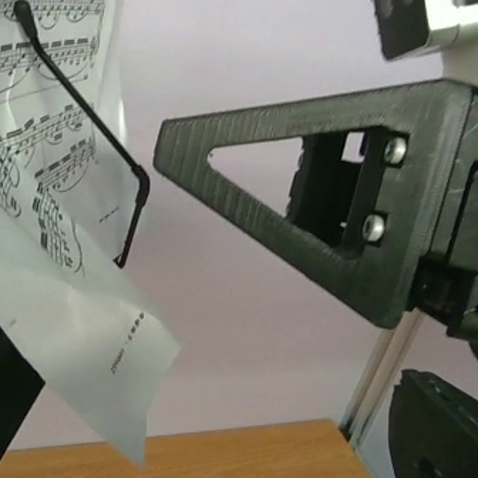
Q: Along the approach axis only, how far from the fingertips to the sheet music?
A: 4.0 centimetres.
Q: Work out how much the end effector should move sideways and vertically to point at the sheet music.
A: Left 3.0 centimetres, up 0.5 centimetres.
